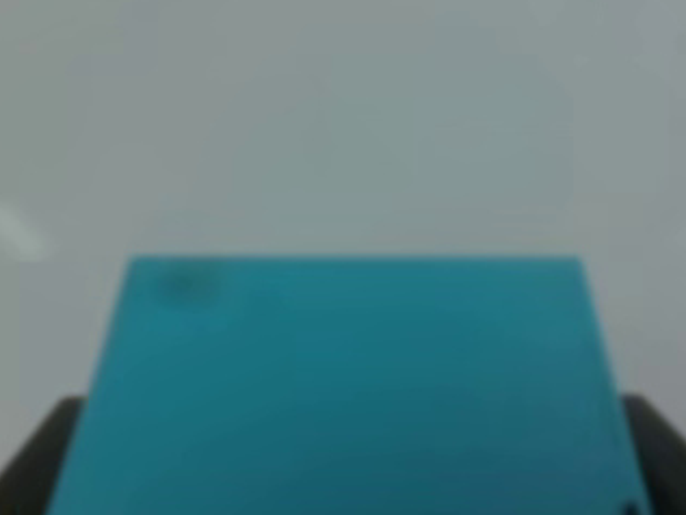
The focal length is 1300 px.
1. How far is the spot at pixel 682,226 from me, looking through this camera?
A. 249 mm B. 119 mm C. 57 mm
A.
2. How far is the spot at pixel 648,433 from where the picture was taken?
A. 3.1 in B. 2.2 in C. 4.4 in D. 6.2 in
C.
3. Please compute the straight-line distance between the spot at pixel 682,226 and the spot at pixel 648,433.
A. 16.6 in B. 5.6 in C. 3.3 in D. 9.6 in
B.
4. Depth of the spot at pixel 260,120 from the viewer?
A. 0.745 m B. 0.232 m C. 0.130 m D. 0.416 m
B.
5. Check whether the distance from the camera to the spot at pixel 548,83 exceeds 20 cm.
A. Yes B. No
A.
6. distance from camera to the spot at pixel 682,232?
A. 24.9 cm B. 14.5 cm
A.
